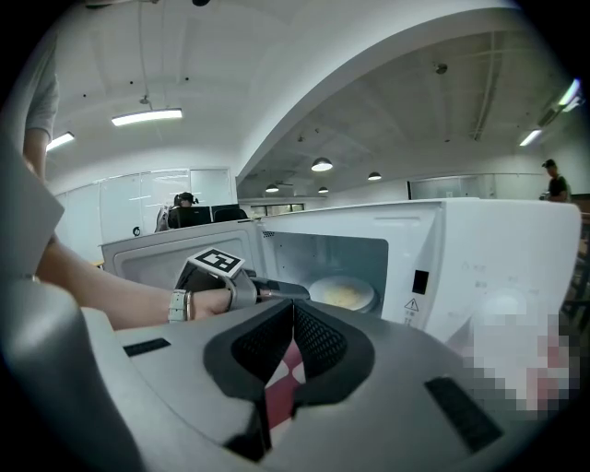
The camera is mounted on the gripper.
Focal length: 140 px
**Question:** Along the viewing direction, how far away is the spot at pixel <355, 229>? Tell me briefly.
**Answer:** 0.5 ft or so.

**Question:** What's the spatial distance between the spot at pixel <355, 229> and the spot at pixel <374, 146>? Tell me briefly.
**Answer:** I get 17.3 ft.

**Question:** Depth estimate for the spot at pixel <409, 169>, please. Tell me briefly.
**Answer:** Somewhere near 12.1 ft.

**Question:** How much distance lies between the spot at pixel <409, 169> and the spot at pixel <408, 139>, point to point? Tell me briefly.
**Answer:** Around 3.3 ft, point to point.

**Question:** Compare the depth of the spot at pixel <408, 139> and the spot at pixel <409, 259>; which is closer to the camera? Tell me briefly.
**Answer:** The spot at pixel <409, 259> is in front.

**Question:** How far is the spot at pixel <204, 152> from me, looking through this camera? Tell me briefly.
**Answer:** The spot at pixel <204, 152> sits about 8.5 ft away.

**Question:** What's the camera depth reading for the spot at pixel <236, 133>? Tell me briefly.
**Answer:** 9.5 ft.

